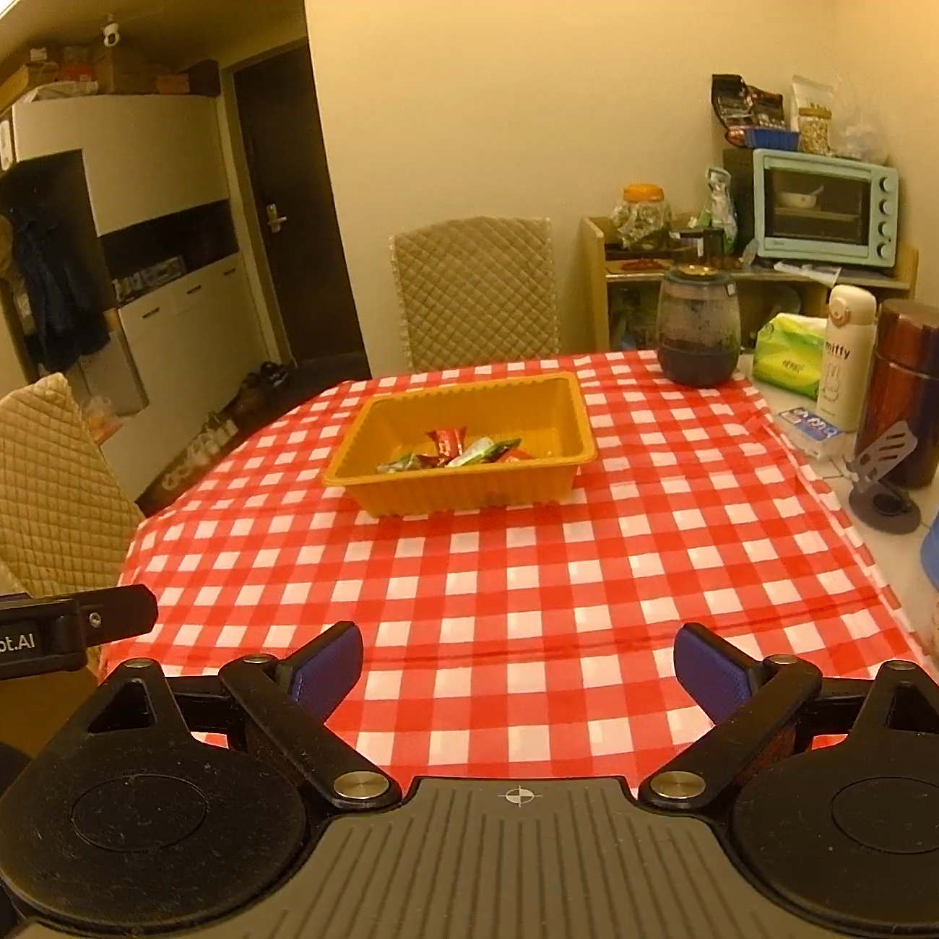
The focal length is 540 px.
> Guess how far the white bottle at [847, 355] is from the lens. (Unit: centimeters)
56.8
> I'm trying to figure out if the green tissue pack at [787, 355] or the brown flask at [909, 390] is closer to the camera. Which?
brown flask
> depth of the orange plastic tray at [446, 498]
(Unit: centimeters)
55.7
